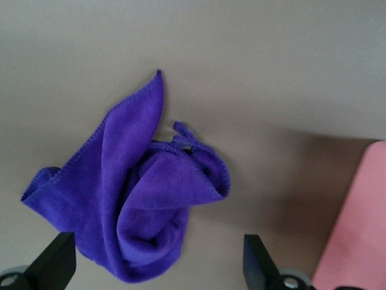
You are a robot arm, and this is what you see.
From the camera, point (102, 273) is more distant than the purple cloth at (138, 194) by 8.7 cm.
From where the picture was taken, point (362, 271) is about 23.5 cm away.
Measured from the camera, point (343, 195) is 28.8 cm away.
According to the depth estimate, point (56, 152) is 28.0 cm from the camera.
